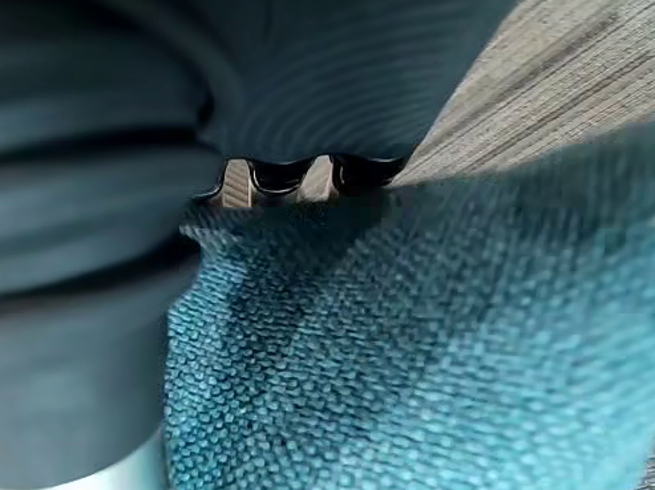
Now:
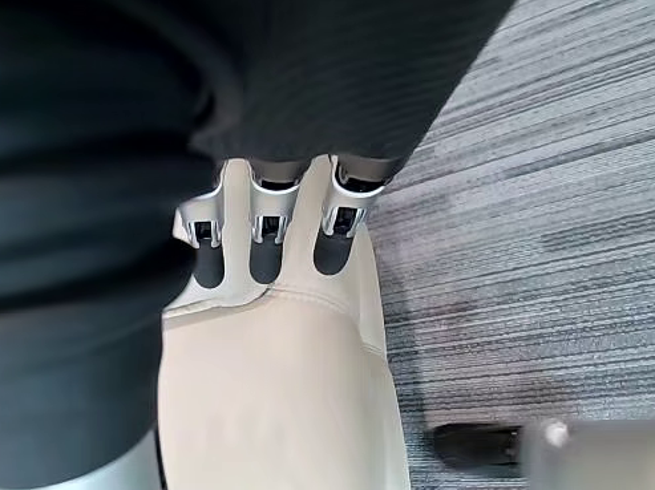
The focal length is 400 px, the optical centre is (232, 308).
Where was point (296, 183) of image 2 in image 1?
on the gripper
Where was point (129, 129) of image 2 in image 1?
on the gripper
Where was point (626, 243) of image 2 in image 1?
out of view
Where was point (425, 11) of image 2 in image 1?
on the gripper
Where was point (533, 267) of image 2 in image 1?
out of view
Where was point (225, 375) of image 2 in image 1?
out of view
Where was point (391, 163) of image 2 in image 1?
on the gripper
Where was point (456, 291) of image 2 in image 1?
out of view
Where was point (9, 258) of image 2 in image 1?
on the gripper
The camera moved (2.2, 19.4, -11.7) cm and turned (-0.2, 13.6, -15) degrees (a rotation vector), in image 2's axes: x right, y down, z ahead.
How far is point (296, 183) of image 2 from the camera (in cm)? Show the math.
Same point in image 1: it moves with the camera, so can't triangulate
Estimated depth ≈ 15.4 cm
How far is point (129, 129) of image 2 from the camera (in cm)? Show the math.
Same point in image 1: it moves with the camera, so can't triangulate
Estimated depth ≈ 5.2 cm
